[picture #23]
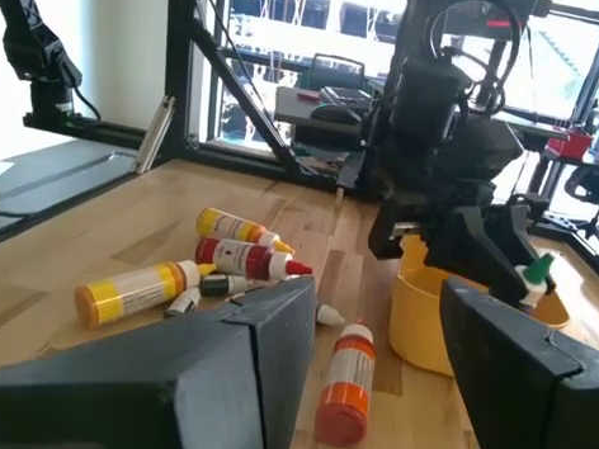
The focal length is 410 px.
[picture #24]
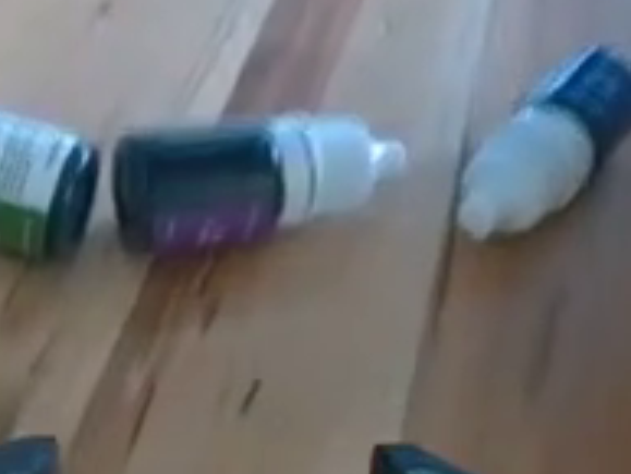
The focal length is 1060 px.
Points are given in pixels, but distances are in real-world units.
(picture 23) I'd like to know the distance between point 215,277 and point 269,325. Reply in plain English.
My estimate is 0.338 m.
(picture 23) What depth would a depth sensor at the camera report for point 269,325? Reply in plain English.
The camera is 0.073 m from point 269,325.
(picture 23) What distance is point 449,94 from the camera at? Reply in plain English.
Around 0.338 m.
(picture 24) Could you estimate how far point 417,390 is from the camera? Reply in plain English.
It's about 0.166 m away.
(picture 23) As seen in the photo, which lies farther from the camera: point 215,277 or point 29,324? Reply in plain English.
Point 215,277 lies farther out.
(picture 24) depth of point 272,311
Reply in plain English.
Depth: 0.170 m.
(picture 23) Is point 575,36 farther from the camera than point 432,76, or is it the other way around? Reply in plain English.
Point 575,36, I'd say.
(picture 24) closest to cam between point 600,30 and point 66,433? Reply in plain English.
Pretty sure it's point 66,433.
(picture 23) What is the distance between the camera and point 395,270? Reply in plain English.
Depth: 0.502 m.
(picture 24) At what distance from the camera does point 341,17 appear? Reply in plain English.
I'd estimate 0.233 m.
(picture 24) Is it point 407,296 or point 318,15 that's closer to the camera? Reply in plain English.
That would be point 407,296.
